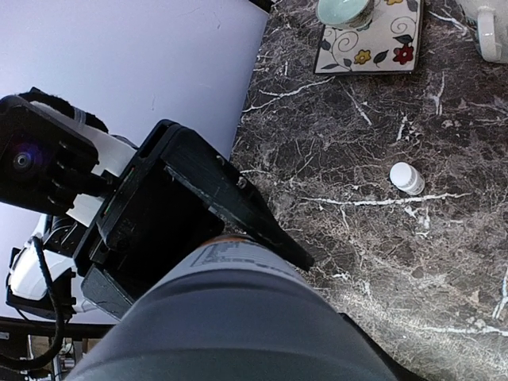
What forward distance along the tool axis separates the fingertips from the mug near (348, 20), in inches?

Around 14.9 in forward.

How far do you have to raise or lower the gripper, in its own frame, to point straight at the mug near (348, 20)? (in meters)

Move 0.180 m up.

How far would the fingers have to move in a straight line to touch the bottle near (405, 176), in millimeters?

About 269 mm.

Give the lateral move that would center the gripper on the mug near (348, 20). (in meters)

For the mug near (348, 20): 0.160 m right.

